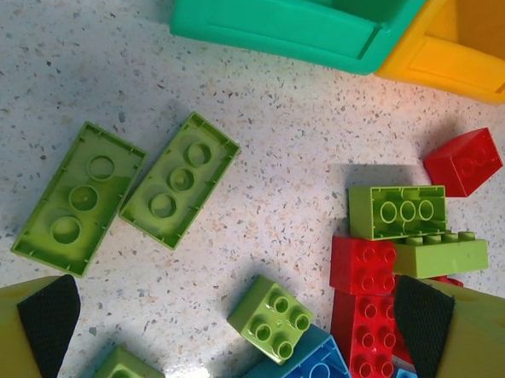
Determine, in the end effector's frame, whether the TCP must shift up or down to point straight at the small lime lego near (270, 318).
Down.
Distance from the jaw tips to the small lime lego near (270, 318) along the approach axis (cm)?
Approximately 5.1 cm.
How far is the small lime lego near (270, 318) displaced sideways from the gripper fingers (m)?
0.018 m right.
